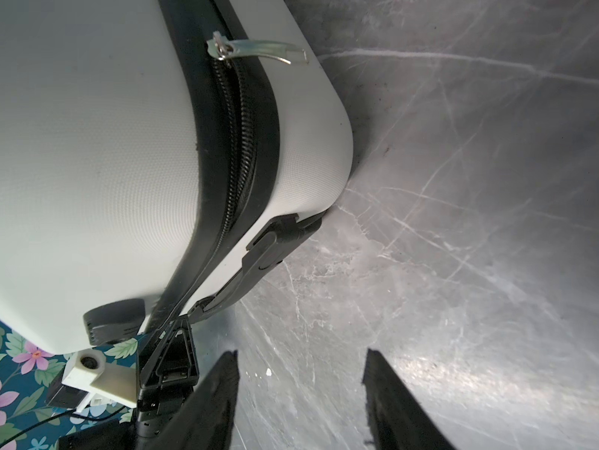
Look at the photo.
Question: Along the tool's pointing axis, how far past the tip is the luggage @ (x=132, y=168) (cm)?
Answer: 3.0cm

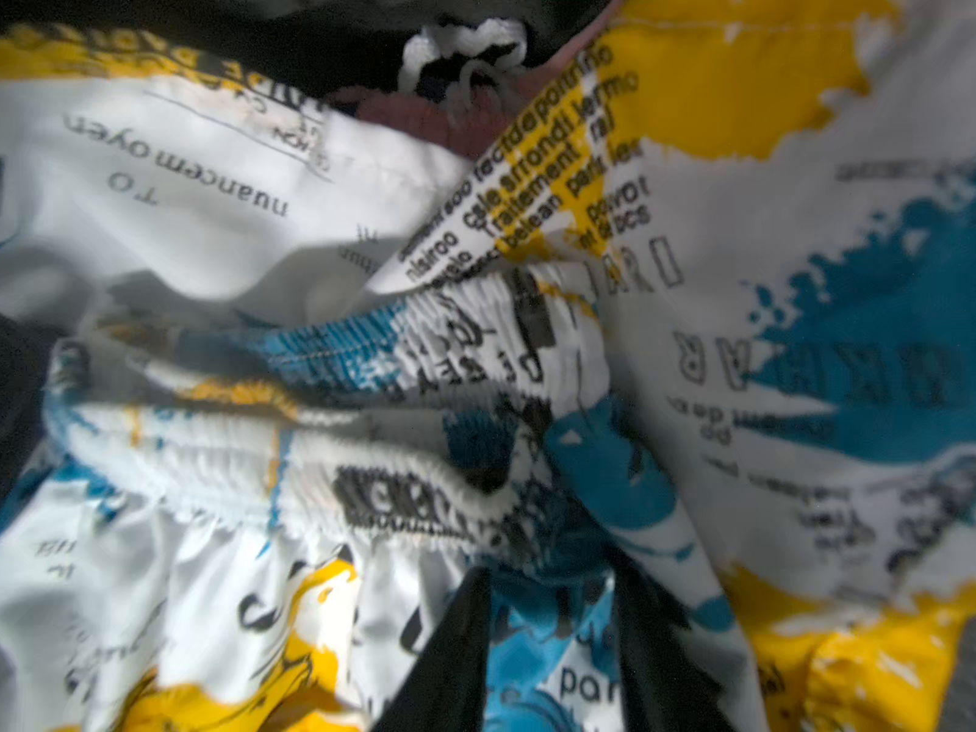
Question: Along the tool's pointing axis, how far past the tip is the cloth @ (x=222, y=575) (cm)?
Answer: 0.9cm

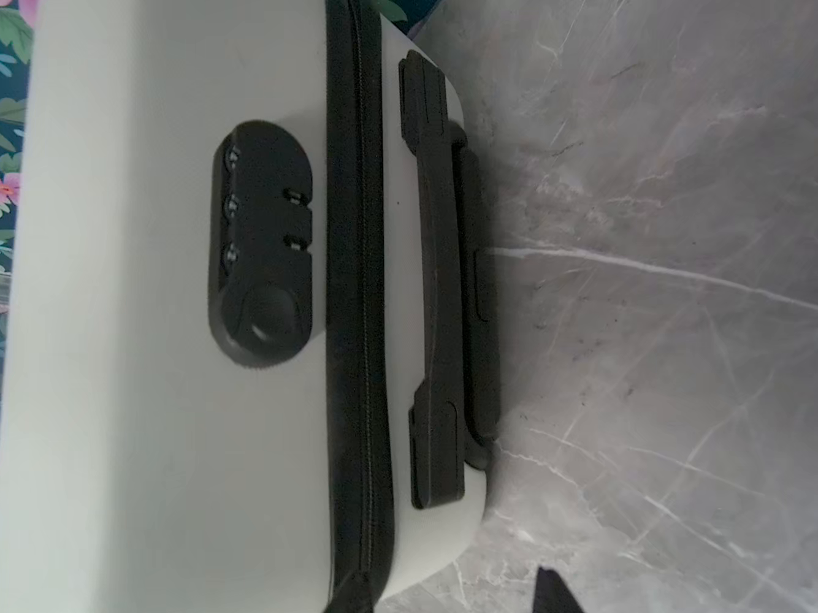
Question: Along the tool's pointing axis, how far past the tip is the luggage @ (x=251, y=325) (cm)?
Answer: 6.3cm

